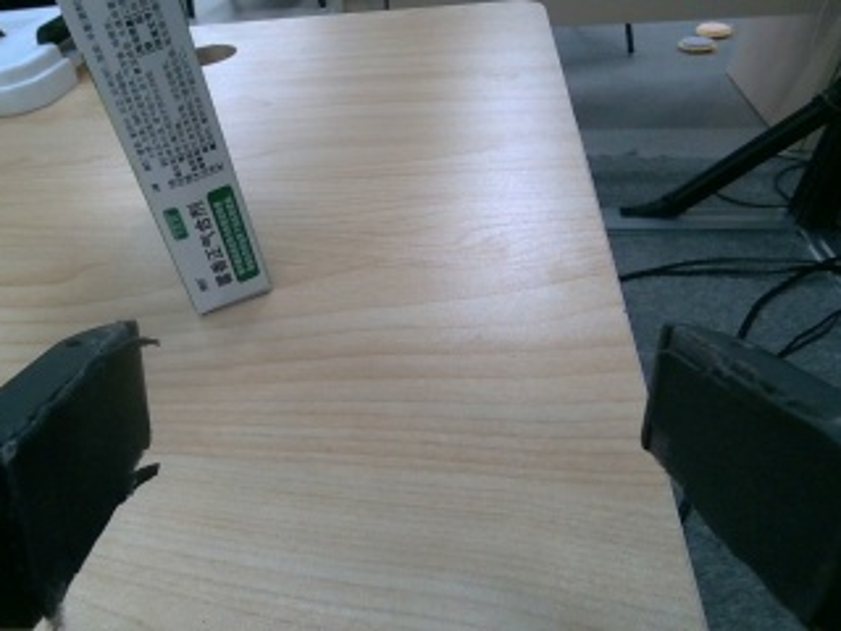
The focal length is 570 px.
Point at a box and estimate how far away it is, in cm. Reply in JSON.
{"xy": [130, 32], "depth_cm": 14.2}
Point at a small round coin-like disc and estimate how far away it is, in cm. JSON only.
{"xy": [695, 46], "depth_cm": 189.5}
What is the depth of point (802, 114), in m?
1.028
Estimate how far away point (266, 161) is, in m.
0.285
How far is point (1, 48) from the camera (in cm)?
40.6
